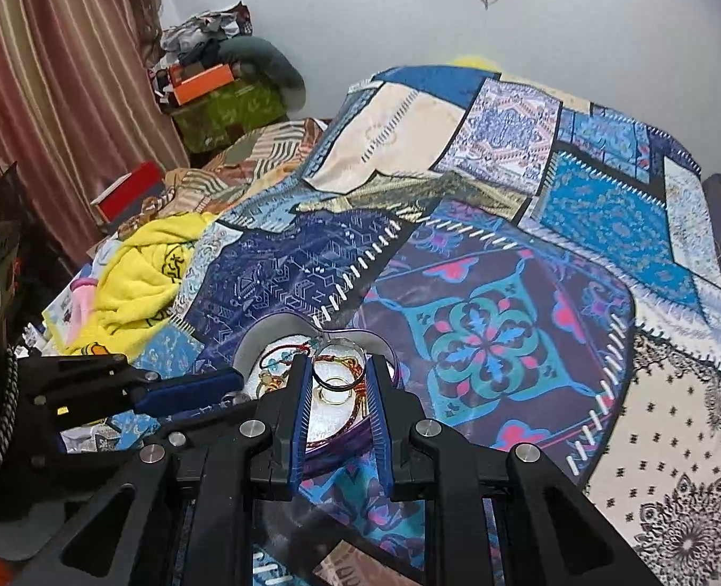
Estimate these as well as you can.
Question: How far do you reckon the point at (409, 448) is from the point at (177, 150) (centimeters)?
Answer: 190.4 cm.

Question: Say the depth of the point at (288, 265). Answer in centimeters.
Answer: 26.0 cm.

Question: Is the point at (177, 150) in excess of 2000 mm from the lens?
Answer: No.

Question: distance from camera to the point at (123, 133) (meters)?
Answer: 1.235 m.

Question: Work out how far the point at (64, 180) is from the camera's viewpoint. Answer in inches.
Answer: 40.1 in.

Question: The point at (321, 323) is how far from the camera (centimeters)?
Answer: 23.3 cm.

